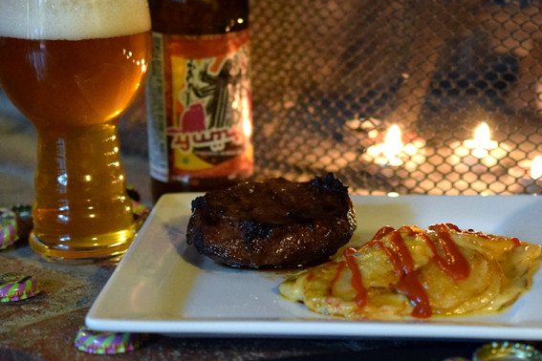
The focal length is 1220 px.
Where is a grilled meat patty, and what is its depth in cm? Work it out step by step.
Location: (273, 222)
Edge pixels: (187, 229), (354, 214)
Size in the image = √((354 − 187)² + (229 − 214)²) = 168 px
Physical size ≈ 8.4 cm
Distance from the camera = focal length × physical size ÷ size in the image = 1220 × 8.4 ÷ 168 = 61.0 cm
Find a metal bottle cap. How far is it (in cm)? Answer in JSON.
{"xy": [510, 360], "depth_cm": 51.9}
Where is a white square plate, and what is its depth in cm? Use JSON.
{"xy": [261, 311], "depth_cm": 56.4}
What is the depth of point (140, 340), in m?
0.555
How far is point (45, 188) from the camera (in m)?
0.655
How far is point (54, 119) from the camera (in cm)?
62.9
